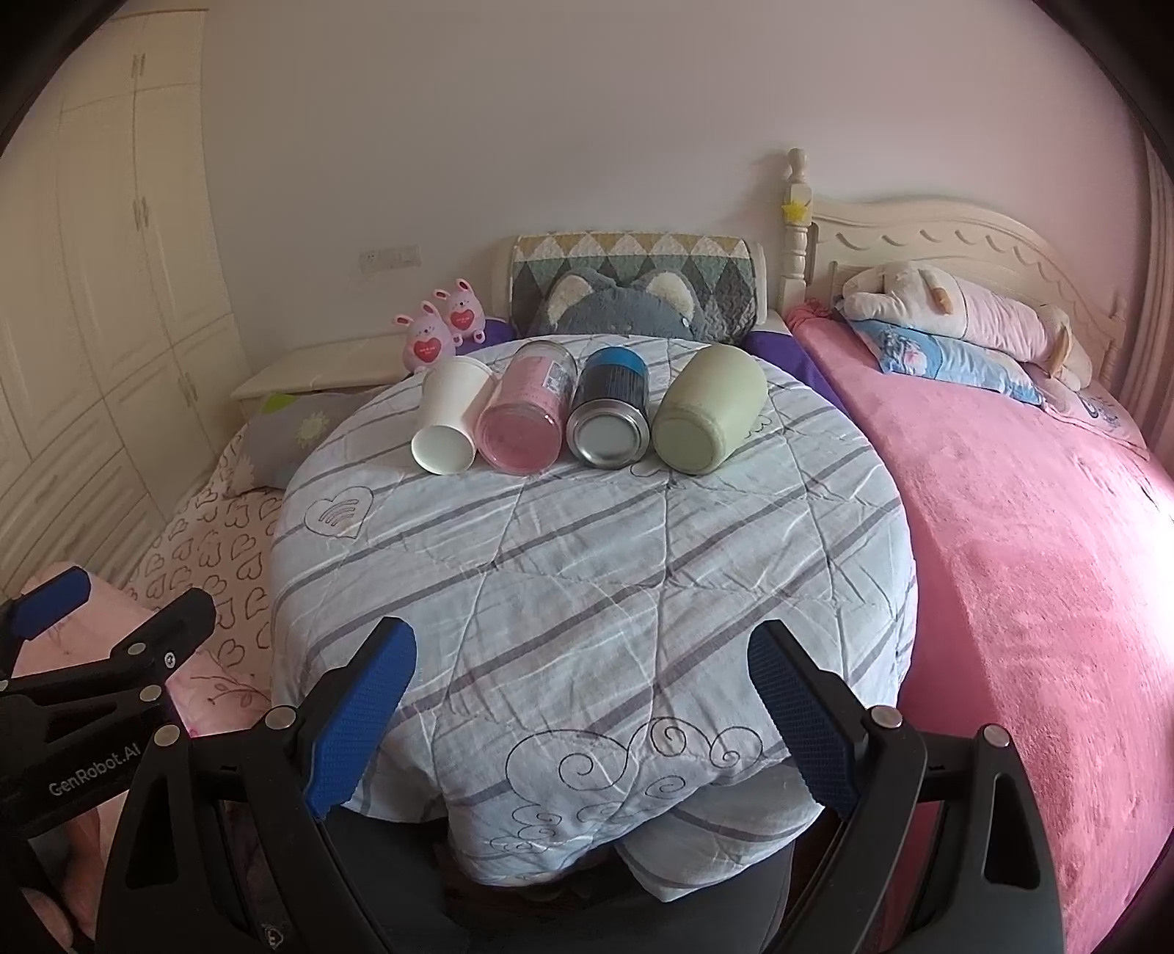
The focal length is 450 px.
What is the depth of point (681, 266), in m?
1.054
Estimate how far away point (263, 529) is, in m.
0.977
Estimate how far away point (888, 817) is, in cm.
4.4
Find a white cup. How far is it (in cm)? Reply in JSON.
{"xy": [458, 385], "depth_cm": 36.1}
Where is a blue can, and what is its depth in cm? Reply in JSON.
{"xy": [609, 409], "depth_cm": 32.5}
